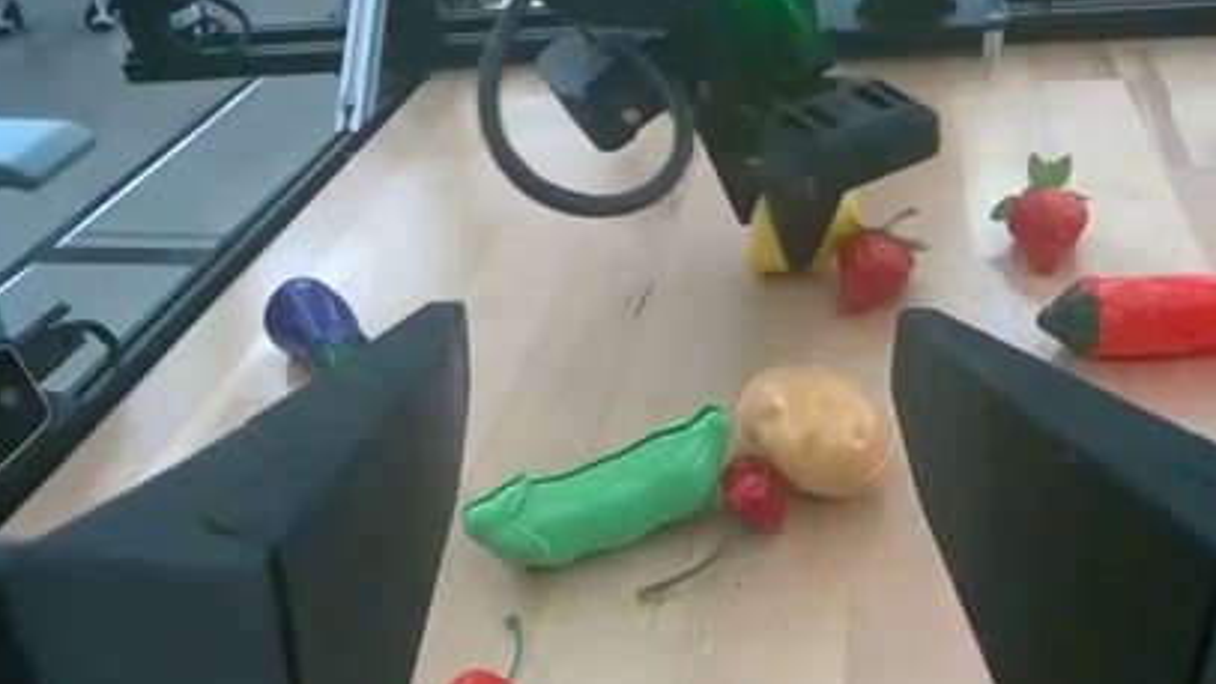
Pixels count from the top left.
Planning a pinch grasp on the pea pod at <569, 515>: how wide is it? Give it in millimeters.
Width-wise, the pea pod at <569, 515> comes in at 29 millimeters.
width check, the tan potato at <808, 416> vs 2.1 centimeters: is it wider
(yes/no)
yes
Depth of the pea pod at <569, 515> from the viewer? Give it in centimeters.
The estimated depth of the pea pod at <569, 515> from the camera is 31.3 centimeters.
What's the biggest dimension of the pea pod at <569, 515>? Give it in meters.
Taking its longest dimension, the pea pod at <569, 515> measures about 0.085 meters.
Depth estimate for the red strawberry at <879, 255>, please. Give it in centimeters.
The red strawberry at <879, 255> lies at roughly 41.2 centimeters from the camera.
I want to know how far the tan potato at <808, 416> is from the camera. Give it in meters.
The tan potato at <808, 416> appears at a camera distance of 0.322 meters.
